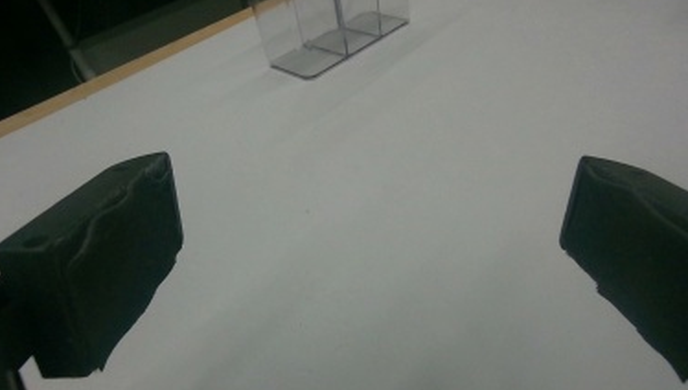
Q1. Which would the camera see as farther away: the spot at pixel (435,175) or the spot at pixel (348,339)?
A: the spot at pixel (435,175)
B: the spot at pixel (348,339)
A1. A

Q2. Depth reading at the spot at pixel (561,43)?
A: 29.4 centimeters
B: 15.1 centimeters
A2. A

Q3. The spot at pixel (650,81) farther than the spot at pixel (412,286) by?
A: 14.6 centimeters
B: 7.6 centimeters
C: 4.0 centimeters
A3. B

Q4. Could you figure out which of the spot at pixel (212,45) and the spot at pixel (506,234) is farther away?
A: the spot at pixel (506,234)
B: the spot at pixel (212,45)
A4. B

